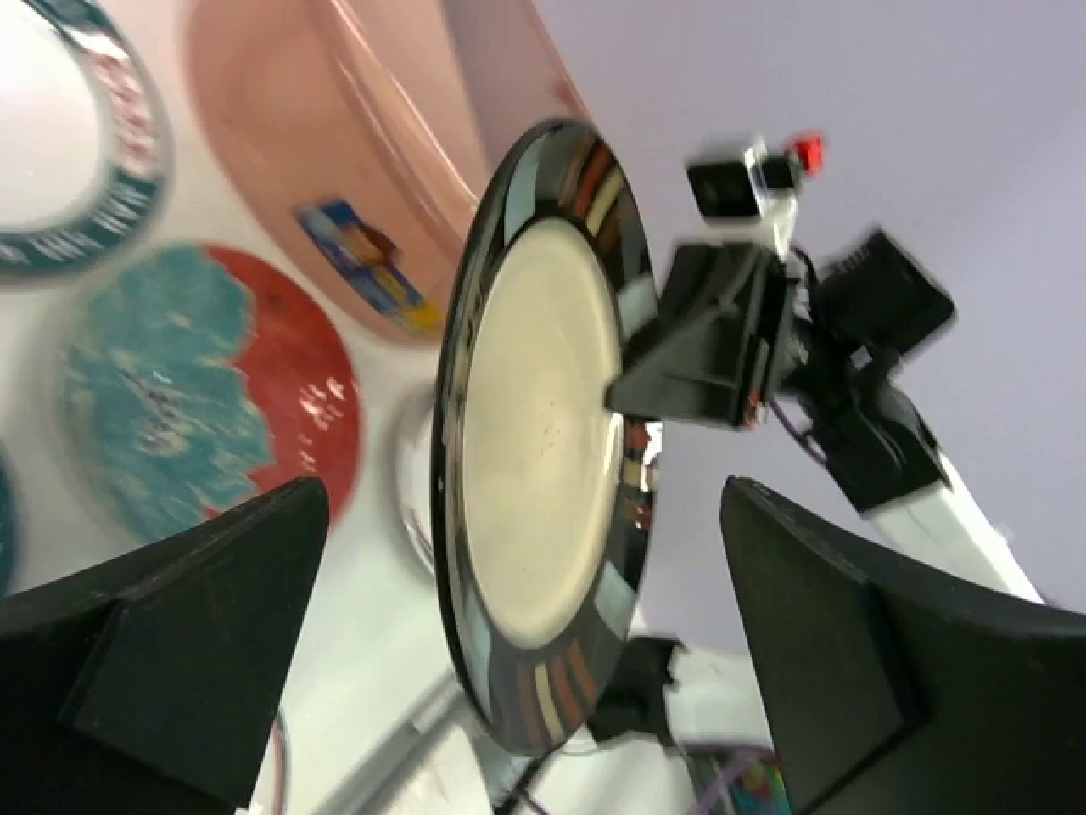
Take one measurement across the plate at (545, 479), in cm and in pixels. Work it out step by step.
Actual size ≈ 21.7 cm
Edges: (521, 752), (573, 123)
Size in the image = √((573 − 521)² + (752 − 123)²) = 631 px
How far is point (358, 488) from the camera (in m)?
0.526
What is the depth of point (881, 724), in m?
0.079
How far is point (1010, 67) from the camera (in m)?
0.626
